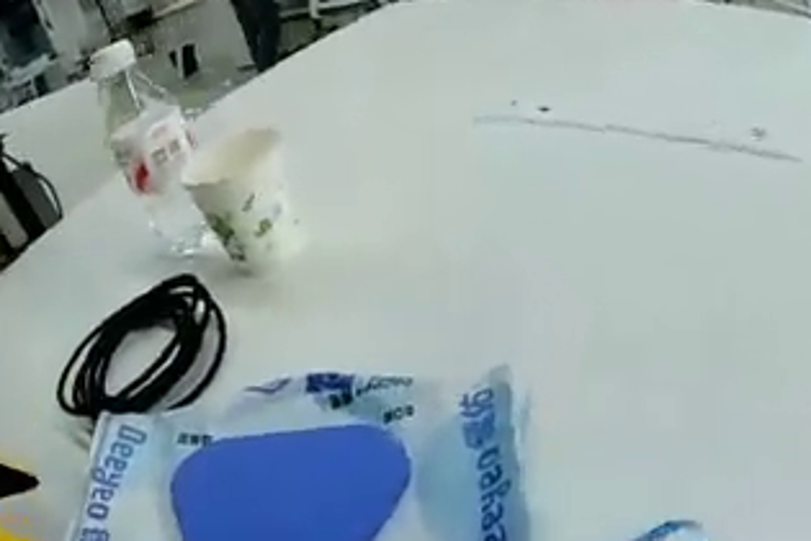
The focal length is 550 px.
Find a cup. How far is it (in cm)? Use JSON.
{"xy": [235, 179], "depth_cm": 30.8}
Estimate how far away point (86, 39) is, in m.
4.229
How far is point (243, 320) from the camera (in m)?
0.328
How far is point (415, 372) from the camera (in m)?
0.259
